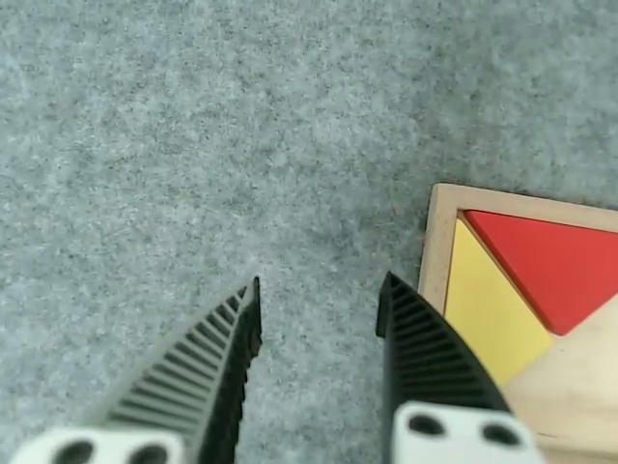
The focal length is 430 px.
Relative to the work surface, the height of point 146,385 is 10.8 cm.
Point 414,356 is 9.8 cm above the work surface.
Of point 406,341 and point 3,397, point 3,397 is lower.
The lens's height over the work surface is 19.7 cm.
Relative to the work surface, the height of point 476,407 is 11.5 cm.
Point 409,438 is 12.3 cm above the work surface.
